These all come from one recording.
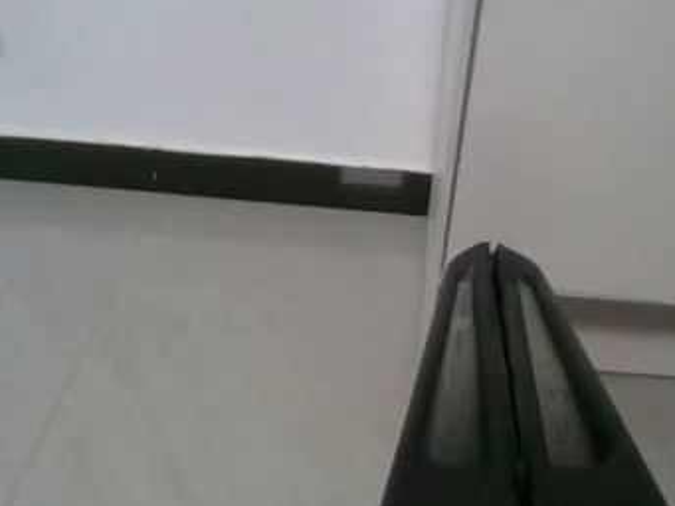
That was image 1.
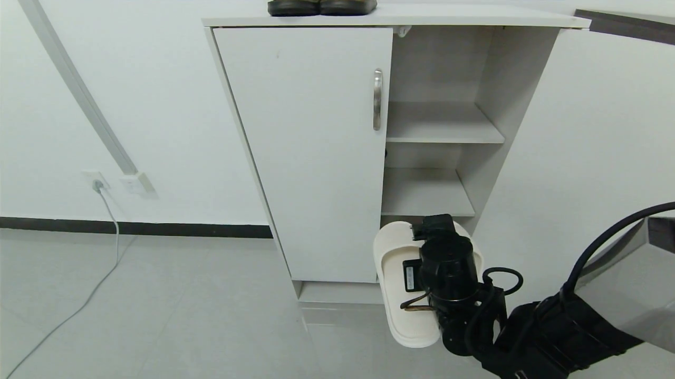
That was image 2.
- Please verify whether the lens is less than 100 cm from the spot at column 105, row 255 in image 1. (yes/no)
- Yes.
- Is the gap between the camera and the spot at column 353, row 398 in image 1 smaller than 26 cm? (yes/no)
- No.
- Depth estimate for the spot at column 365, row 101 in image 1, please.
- 70.5 cm.
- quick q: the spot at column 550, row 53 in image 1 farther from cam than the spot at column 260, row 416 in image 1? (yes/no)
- No.
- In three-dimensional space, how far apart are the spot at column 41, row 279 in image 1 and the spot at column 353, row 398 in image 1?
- 35.3 cm.
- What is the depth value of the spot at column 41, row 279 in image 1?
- 71.7 cm.
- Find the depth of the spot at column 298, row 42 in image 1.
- 67.2 cm.
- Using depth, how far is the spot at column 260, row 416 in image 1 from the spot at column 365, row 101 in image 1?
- 34.4 cm.
